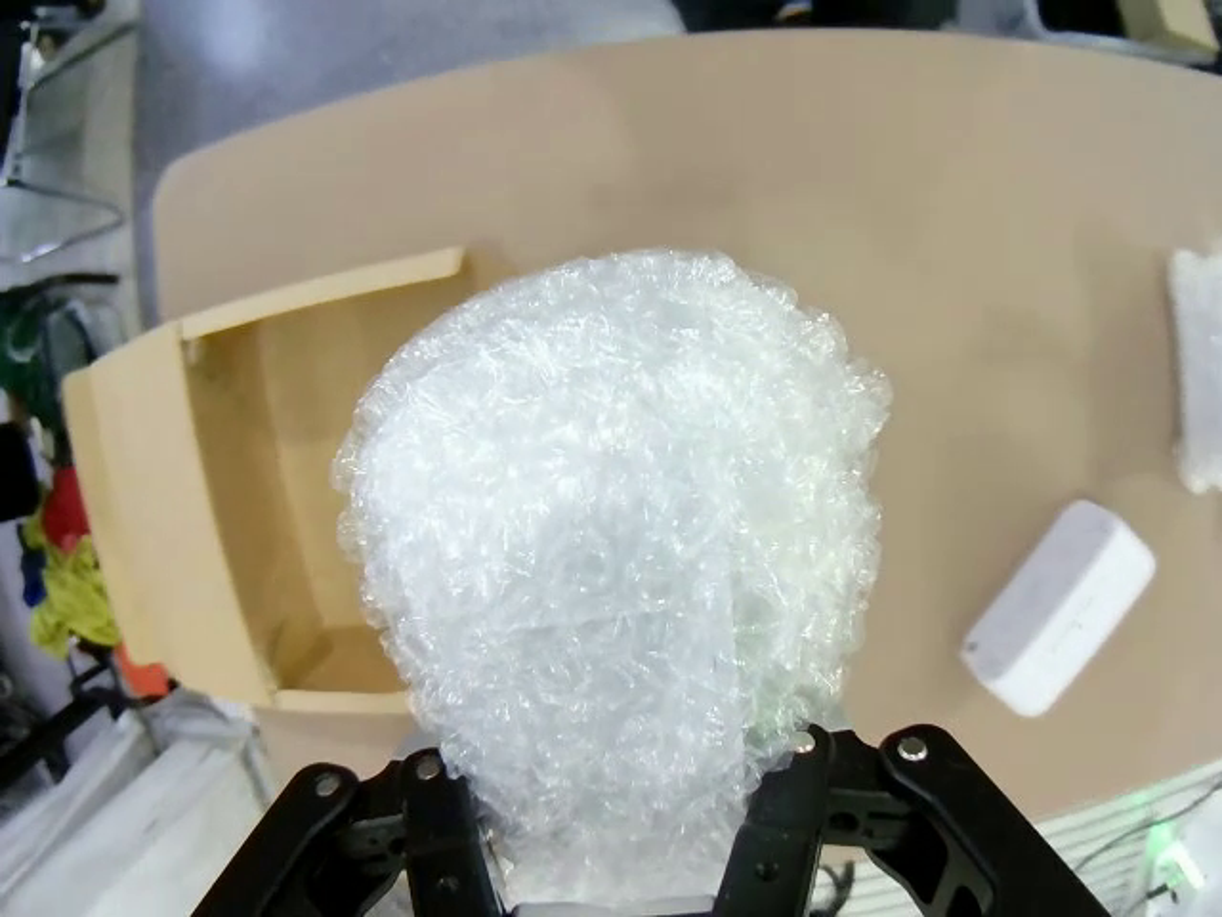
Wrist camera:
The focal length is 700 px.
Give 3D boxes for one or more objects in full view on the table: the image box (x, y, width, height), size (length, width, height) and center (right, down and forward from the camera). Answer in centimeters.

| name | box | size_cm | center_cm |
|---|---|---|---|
| white rectangular box | [960, 501, 195, 215] | [13.1, 5.7, 7.2] | [28.4, 9.2, 37.8] |

